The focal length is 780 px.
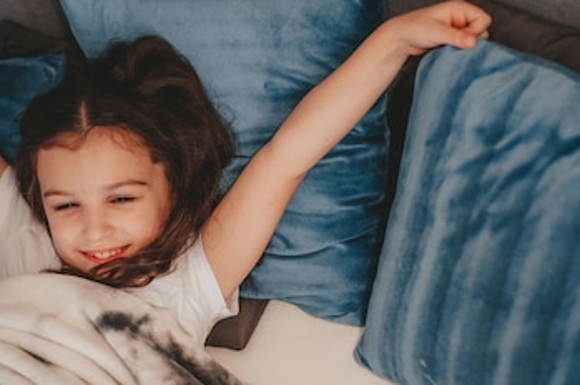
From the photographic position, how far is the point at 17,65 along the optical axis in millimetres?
1359

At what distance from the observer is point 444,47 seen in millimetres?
1044

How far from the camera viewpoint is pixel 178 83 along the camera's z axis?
3.92ft

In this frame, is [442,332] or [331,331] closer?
[442,332]

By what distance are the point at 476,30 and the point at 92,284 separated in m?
0.64

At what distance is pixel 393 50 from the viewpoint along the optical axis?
1086 millimetres

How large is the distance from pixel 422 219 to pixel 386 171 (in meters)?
0.18

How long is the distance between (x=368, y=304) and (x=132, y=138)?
0.44 metres

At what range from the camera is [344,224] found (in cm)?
119

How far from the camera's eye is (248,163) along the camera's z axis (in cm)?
120

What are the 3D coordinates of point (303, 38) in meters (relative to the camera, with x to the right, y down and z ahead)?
(0.02, -0.22, 1.15)

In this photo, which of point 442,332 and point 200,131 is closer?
point 442,332

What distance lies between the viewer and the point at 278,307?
4.27 feet

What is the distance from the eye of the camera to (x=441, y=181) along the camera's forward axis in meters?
1.02

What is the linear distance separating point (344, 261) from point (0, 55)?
90 cm

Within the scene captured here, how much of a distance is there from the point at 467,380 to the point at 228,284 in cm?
39

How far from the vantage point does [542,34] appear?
1089mm

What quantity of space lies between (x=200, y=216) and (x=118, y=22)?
337 millimetres

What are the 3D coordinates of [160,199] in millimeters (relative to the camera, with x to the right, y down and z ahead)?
(-196, 11, 1170)

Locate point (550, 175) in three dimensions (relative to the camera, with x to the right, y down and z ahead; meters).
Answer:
(0.31, -0.02, 0.94)
